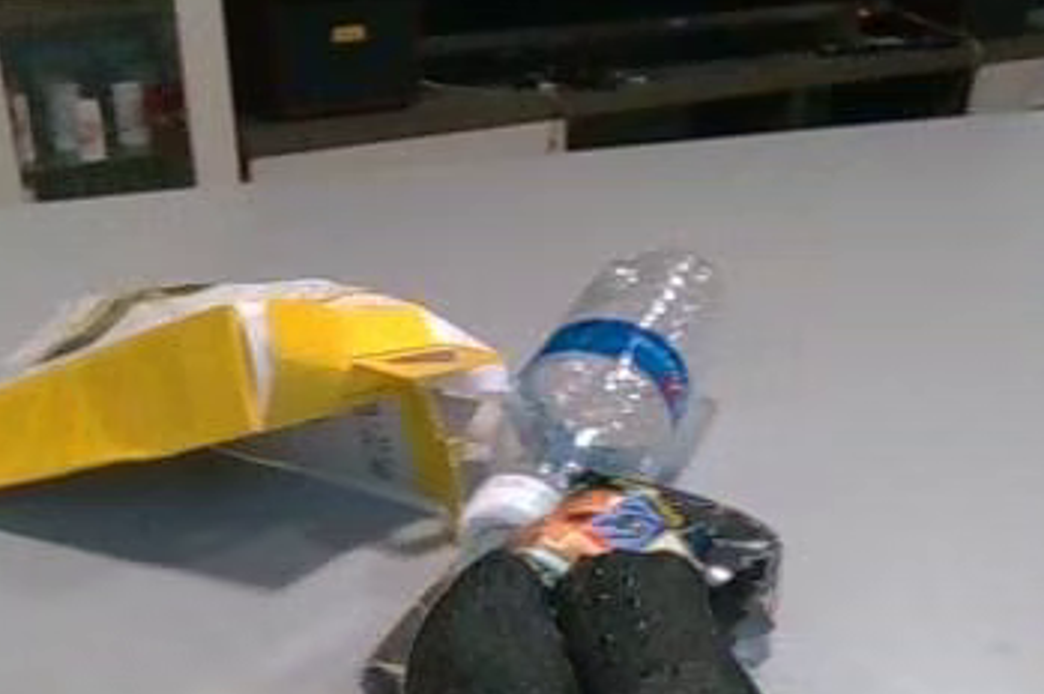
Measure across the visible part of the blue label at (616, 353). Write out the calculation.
Real size: about 4.2 cm
Opposite edges: (562, 329), (690, 387)
Size in pixels = sqrt((690 - 562)^2 + (387 - 329)^2) = 141 px
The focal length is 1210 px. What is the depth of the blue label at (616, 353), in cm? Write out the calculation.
Depth = focal length * real size / size in pixels = 1210 * 4.2 / 141 = 36.0 cm
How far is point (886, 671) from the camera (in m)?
0.290
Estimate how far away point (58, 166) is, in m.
1.396
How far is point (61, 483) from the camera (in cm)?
38.9
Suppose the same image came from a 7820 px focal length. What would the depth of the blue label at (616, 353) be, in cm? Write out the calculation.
Depth = focal length * real size / size in pixels = 7820 * 4.2 / 141 = 232.9 cm
